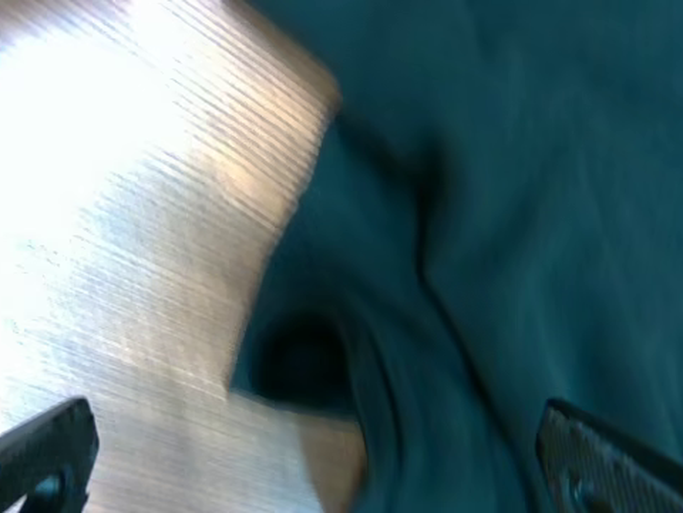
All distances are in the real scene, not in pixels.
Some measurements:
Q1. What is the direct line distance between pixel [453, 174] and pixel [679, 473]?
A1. Pixel [453, 174] and pixel [679, 473] sit about 0.13 meters from each other.

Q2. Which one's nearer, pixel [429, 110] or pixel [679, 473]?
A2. Of pixel [679, 473] and pixel [429, 110], the one nearer the lens is pixel [679, 473].

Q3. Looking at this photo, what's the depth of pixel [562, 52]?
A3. The range from the camera to pixel [562, 52] is 0.19 meters.

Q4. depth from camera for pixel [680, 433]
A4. Pixel [680, 433] sits 0.24 meters from the camera.

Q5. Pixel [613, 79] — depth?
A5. The distance from the camera to pixel [613, 79] is 0.20 meters.

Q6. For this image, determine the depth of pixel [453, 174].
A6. Pixel [453, 174] appears at a camera distance of 0.18 meters.

